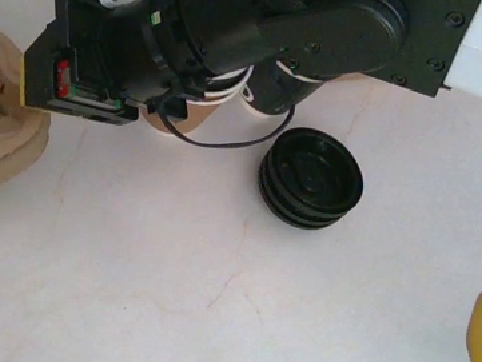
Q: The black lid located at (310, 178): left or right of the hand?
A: right
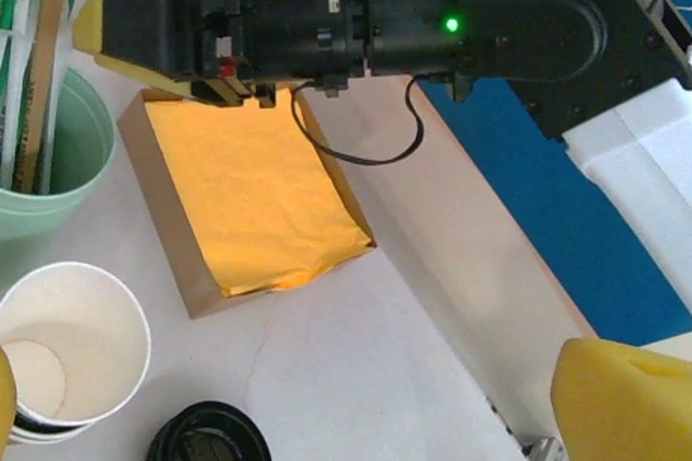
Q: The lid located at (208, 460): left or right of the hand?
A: left
